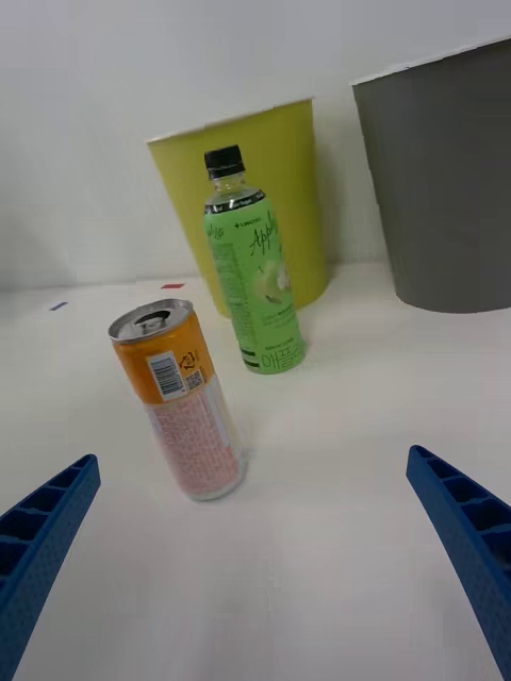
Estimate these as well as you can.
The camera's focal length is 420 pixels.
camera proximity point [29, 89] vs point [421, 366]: Point [421, 366].
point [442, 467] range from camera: 14 centimetres.
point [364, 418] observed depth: 32 centimetres.
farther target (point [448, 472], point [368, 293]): Point [368, 293].
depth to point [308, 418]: 34 centimetres.
